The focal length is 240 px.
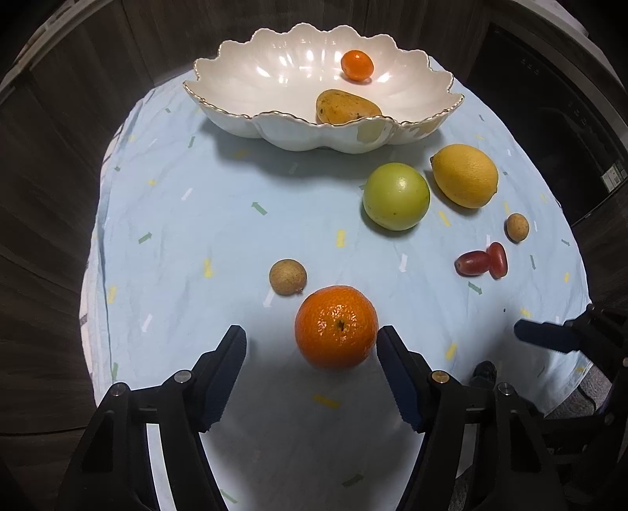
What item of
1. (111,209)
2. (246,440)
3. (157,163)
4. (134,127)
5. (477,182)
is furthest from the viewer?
(134,127)

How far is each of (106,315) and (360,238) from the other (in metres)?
0.215

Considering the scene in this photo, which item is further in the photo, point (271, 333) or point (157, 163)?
point (157, 163)

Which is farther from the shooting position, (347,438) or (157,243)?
(157,243)

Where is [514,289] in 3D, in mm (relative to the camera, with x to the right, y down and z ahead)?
(181, 20, 159)

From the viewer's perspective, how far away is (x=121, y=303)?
0.148m

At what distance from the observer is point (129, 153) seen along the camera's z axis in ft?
0.660

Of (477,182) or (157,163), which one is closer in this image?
(477,182)

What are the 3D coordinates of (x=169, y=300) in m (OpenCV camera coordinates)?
(-0.102, 0.024, 0.152)

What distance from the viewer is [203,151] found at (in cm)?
20.2

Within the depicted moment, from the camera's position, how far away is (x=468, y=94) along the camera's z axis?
257mm

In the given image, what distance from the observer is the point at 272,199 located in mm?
184

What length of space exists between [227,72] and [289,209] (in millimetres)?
207

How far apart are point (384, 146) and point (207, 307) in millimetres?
211

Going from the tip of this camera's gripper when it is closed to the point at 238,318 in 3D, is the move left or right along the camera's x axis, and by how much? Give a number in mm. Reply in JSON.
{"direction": "left", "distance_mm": 47}

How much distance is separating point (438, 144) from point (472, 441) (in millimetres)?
285

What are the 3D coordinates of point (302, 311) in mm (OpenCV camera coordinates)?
(-5, 24, 128)

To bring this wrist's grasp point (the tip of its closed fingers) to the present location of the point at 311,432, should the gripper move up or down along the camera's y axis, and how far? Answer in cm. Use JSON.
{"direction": "down", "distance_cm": 6.8}

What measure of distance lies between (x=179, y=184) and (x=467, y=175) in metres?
0.245

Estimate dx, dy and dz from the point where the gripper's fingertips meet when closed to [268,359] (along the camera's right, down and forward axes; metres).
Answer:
(-0.027, 0.023, 0.012)

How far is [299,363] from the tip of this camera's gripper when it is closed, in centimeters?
2.8

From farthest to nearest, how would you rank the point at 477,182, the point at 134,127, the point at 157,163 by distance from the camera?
1. the point at 134,127
2. the point at 157,163
3. the point at 477,182

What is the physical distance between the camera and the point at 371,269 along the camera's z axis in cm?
16.4

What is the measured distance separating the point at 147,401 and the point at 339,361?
0.091 meters

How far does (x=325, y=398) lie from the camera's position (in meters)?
0.134

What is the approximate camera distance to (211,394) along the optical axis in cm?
7.0

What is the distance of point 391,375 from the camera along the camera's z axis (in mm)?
94
